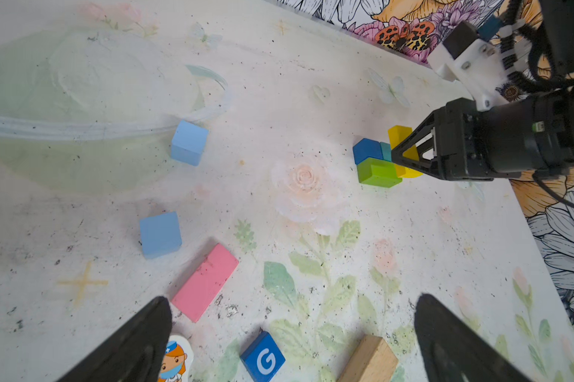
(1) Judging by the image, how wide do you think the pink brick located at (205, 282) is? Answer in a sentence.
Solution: The pink brick located at (205, 282) has a width of 29 mm.
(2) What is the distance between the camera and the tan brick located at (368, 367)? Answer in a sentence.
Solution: The camera sees the tan brick located at (368, 367) at a depth of 254 mm.
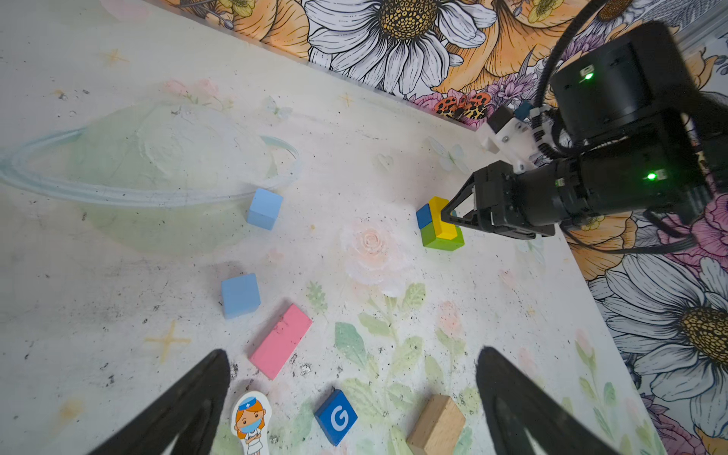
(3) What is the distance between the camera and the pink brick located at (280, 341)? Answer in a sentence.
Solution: The camera sees the pink brick located at (280, 341) at a depth of 247 mm.
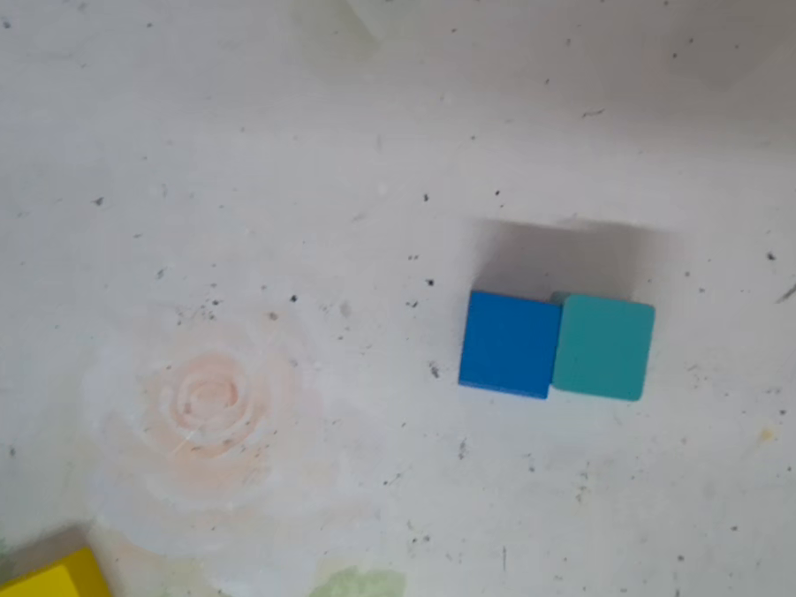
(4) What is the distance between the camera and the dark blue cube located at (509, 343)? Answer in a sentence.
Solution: The camera sees the dark blue cube located at (509, 343) at a depth of 192 mm.
